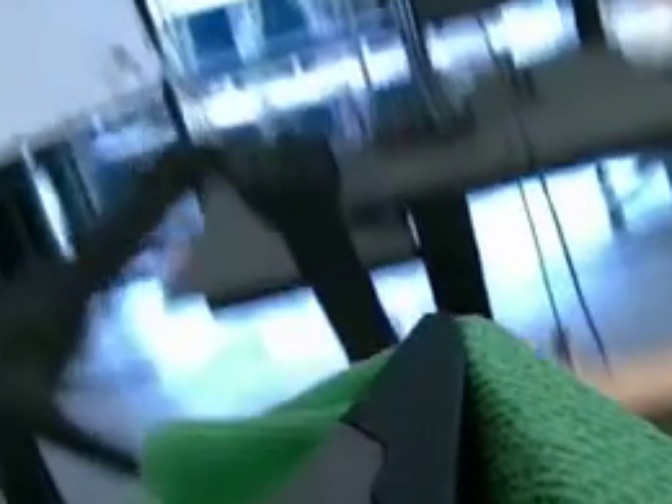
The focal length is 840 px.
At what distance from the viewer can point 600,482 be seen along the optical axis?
6.4cm

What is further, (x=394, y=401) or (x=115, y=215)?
(x=115, y=215)

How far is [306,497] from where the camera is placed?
6.3 centimetres

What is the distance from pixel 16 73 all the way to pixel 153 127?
62.1 centimetres

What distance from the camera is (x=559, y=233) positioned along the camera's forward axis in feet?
10.908

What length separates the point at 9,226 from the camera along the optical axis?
316.8 cm

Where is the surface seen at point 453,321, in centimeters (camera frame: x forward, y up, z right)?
(10.4, -0.9, 1.5)

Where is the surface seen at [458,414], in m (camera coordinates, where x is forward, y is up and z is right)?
(0.078, -0.015, 0.012)

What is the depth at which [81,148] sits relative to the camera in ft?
11.051

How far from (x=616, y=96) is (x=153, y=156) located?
0.831m

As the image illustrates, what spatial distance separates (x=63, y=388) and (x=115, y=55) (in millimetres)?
3075

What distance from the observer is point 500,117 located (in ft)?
4.125

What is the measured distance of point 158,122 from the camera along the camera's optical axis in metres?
3.534

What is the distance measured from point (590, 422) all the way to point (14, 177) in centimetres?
338.2

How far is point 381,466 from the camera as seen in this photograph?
67 mm

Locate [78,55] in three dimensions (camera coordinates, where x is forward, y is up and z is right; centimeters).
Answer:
(324.2, 76.1, -98.6)

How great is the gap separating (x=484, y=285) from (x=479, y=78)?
1.475ft

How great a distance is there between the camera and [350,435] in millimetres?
73

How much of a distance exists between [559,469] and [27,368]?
463 mm
